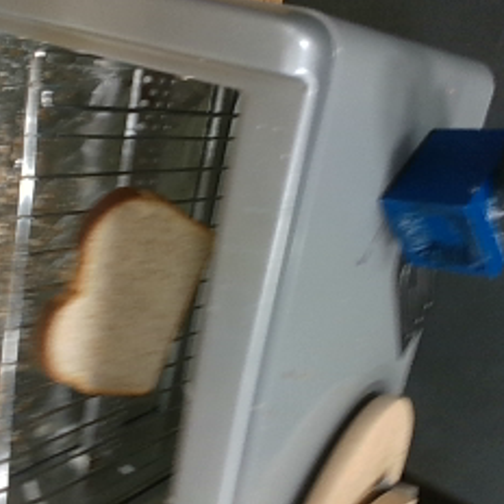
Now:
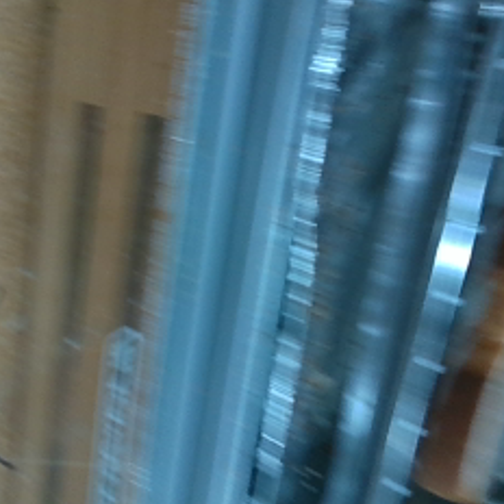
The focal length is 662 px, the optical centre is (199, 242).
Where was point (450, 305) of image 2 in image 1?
[21, 259]
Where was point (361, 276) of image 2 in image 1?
hidden
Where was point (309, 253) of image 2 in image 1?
out of view
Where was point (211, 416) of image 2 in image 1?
out of view
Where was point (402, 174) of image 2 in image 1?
hidden
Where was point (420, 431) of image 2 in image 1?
[21, 332]
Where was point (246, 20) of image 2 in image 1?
out of view
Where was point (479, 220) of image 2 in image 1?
[28, 215]
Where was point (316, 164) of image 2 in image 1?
out of view
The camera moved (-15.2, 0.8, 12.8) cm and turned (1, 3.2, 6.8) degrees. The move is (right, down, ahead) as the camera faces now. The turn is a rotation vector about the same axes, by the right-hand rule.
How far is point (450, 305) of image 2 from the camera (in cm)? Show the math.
Same point in image 1: (21, 259)
Lens distortion: small
With the camera's turn undone = (21, 259) rotated by (-1, -3.2, -6.8) degrees = (-15, 294)
Parallax in x = -15 - 450 = -465 px
Pixels from centre = -15 - 199 = -214 px
Depth = (focal length * move right - pixels from centre * move ahead) / parallax = (662 * (-15.2) - (-214) * 12.8) / (-465) = (-10062.4 - (-2739.2)) / (-465) = -7323.2 / (-465) = 15.7 cm
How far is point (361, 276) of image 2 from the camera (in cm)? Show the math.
Same point in image 1: hidden, so can't triangulate
Depth ≈ 28.7 cm
